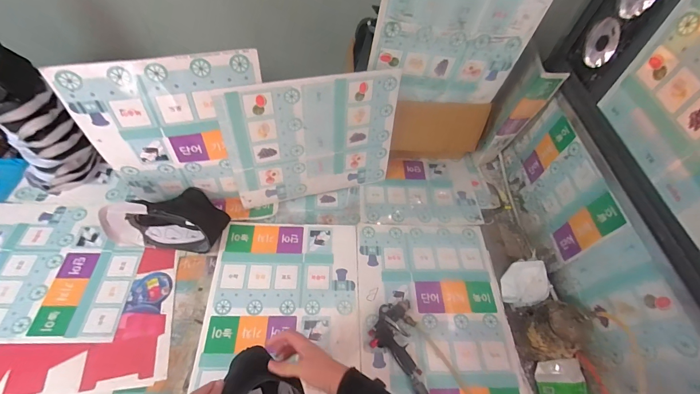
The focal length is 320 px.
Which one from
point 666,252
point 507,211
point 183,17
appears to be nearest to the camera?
point 666,252

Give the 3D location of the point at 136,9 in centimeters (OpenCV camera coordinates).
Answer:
(-117.9, -103.6, 179.1)

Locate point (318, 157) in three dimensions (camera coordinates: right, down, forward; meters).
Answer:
(-0.091, -0.117, 0.950)

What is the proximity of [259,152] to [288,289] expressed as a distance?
1.243 feet

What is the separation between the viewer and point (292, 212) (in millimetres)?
1019

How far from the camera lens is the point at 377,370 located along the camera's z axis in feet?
2.583

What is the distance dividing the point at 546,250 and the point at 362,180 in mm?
591

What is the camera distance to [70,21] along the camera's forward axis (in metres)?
1.694

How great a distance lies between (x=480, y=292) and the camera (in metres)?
0.917

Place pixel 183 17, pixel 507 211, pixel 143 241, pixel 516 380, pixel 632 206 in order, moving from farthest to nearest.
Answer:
pixel 183 17 → pixel 507 211 → pixel 143 241 → pixel 516 380 → pixel 632 206

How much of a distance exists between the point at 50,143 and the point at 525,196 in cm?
145.3

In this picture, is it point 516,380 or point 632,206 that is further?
point 516,380

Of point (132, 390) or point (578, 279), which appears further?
point (578, 279)

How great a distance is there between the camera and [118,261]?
89.2cm

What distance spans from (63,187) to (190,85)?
0.657 metres

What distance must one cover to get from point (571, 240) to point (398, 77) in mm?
642

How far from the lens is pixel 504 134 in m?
1.043

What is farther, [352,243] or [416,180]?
[416,180]

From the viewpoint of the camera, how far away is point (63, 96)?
0.634m

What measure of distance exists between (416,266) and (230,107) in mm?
653

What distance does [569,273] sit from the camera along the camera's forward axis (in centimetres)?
87.8

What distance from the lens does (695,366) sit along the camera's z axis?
23.45 inches

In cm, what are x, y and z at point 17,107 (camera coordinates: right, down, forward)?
(-87.3, -23.5, 85.2)
